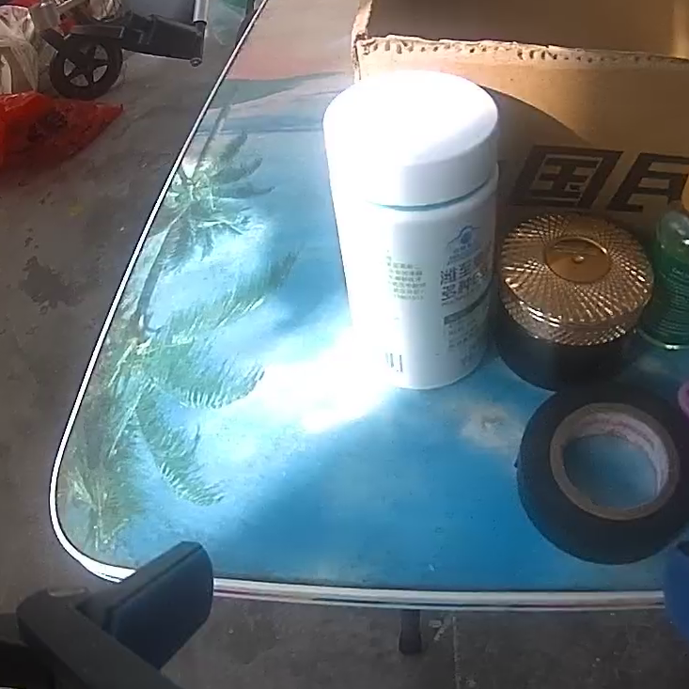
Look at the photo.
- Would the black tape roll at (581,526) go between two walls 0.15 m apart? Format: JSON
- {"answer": true}
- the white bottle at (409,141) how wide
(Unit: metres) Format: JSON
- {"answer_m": 0.049}
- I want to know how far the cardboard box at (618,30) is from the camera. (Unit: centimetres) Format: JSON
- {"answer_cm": 40.8}
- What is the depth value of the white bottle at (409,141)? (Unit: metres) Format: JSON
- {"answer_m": 0.190}
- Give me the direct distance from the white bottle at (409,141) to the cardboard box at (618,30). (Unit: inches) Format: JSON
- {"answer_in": 11.9}
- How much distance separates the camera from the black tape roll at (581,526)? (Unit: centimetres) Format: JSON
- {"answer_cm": 22.5}
